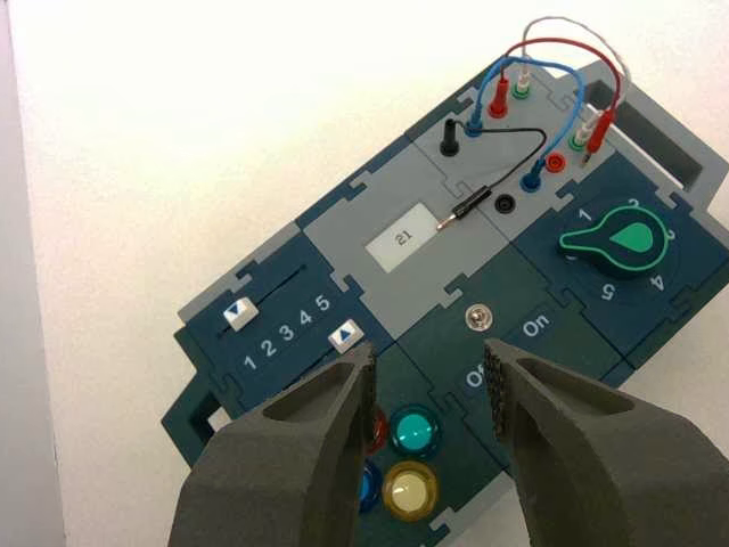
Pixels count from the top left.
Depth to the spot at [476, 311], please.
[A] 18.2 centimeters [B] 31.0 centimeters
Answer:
B
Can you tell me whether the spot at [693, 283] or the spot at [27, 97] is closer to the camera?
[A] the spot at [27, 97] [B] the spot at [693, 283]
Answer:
B
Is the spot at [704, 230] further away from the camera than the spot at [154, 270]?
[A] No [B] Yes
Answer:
A
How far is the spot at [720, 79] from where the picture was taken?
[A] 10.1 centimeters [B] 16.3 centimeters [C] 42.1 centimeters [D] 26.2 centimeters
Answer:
C
